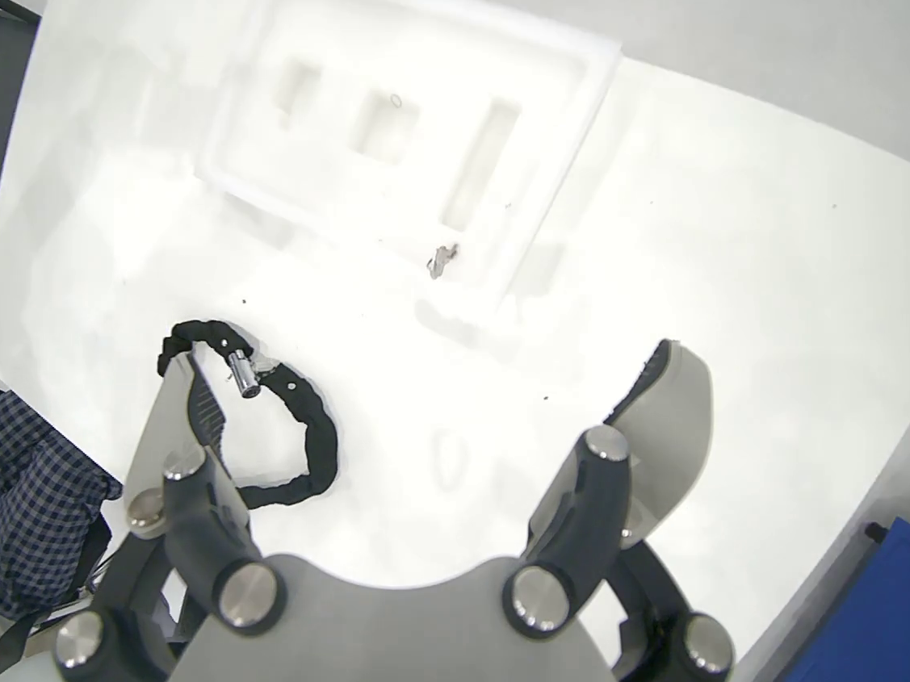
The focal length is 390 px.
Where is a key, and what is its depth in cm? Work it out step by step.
Pixel: (443, 258)
Opposite edges: (429, 273), (454, 243)
Apparent size = √((454 − 429)² + (273 − 243)²) = 39 px
Actual size ≈ 3.1 cm
Depth = focal length × actual size ÷ apparent size = 390 × 3.1 ÷ 39 = 31.0 cm
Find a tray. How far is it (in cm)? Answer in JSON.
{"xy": [434, 2], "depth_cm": 28.2}
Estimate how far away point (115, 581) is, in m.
0.075
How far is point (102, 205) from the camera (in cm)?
45.0
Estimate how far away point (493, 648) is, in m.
0.054
